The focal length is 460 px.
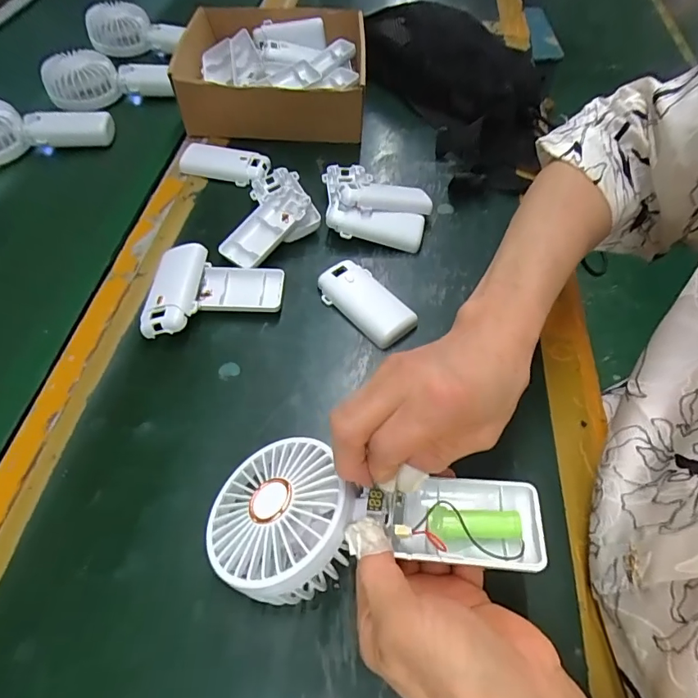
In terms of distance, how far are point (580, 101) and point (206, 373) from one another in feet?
8.99

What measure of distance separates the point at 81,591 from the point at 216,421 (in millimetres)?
126

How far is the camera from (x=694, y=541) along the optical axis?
0.22 metres

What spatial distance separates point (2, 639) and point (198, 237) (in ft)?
1.11

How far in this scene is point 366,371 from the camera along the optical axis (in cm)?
36.9

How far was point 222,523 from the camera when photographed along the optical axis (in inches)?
10.43

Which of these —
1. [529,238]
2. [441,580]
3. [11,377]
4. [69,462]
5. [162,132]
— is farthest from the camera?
[162,132]

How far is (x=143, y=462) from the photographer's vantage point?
32.3cm

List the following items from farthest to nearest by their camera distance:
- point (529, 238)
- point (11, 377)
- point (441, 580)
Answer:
1. point (11, 377)
2. point (529, 238)
3. point (441, 580)

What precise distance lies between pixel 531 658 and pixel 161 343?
323 millimetres

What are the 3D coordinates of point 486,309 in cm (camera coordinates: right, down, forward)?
(8.1, -2.4, 26.8)

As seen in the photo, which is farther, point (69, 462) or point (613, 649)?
point (69, 462)

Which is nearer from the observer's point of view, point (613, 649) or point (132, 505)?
point (613, 649)

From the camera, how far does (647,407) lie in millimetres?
262

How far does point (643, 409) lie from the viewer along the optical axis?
26.4 cm

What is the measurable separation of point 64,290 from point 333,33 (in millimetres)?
524

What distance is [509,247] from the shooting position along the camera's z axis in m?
0.29

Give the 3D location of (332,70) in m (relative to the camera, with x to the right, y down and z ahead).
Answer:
(-0.021, -0.350, 0.568)

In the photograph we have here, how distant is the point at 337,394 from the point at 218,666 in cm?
18.2

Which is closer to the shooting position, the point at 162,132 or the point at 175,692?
the point at 175,692

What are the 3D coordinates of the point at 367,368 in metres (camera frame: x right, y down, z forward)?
(0.015, 0.015, 0.370)

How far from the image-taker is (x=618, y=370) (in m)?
1.24

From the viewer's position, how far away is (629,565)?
9.45 inches
